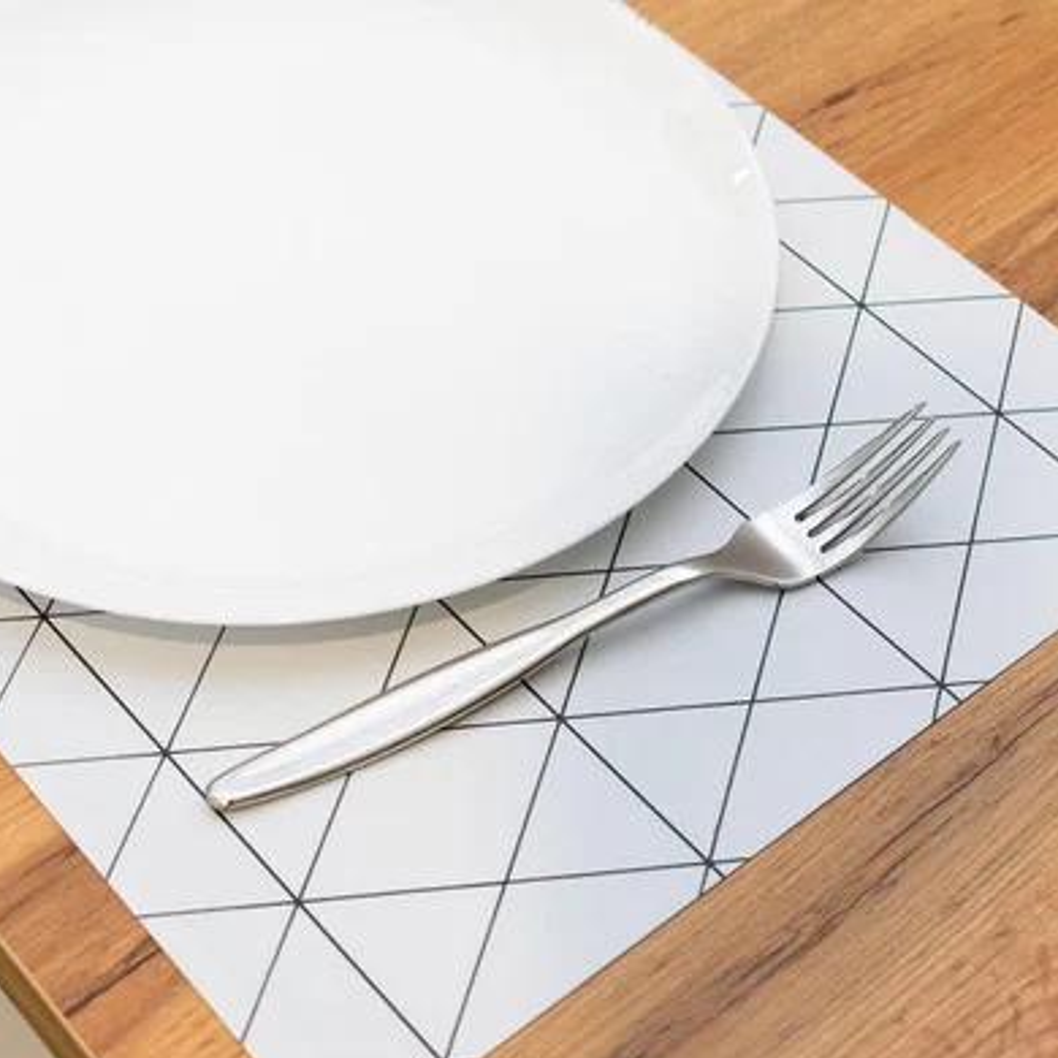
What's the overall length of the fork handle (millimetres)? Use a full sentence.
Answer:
Measured along its longest side, the fork handle is about 119 mm.
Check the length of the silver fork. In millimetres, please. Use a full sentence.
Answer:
In the real world, the longest dimension of the silver fork is about 186 mm.
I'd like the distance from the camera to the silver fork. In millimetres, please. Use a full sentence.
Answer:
The camera depth at the silver fork is 602 mm.
